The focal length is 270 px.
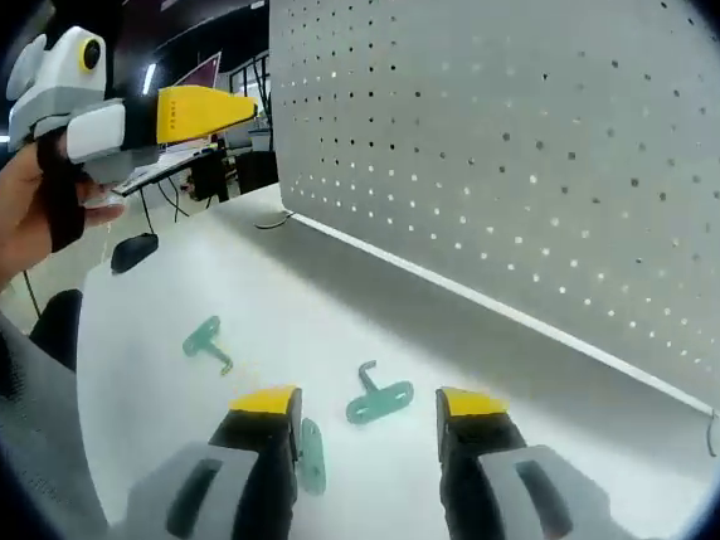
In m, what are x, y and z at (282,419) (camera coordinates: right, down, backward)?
(-0.028, 0.053, -0.081)

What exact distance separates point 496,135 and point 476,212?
66 mm

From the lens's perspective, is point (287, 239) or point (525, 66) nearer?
point (525, 66)

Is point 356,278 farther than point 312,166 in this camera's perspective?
No

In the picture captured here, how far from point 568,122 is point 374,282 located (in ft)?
0.734

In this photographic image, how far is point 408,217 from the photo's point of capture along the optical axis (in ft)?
0.824

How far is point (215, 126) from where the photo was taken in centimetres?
9.8

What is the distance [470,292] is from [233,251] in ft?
0.964

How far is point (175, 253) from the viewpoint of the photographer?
1.092ft

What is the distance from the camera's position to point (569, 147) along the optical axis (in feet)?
0.401

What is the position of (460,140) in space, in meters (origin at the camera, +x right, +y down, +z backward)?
(0.077, -0.101, -0.179)

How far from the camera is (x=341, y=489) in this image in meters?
0.112

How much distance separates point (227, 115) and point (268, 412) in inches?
5.07

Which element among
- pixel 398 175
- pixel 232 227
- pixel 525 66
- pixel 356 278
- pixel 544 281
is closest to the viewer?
pixel 525 66

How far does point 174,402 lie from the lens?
0.149 m

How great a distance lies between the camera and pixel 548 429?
123 mm

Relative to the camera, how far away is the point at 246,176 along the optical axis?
2.466 metres

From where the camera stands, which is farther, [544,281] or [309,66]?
[309,66]

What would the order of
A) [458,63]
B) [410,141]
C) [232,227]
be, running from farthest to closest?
[232,227] > [410,141] > [458,63]

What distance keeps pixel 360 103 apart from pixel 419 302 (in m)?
0.200

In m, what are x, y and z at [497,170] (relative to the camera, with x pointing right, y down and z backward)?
(0.103, -0.074, -0.170)

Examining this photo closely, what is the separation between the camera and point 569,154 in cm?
12.4

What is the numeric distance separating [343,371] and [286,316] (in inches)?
3.08
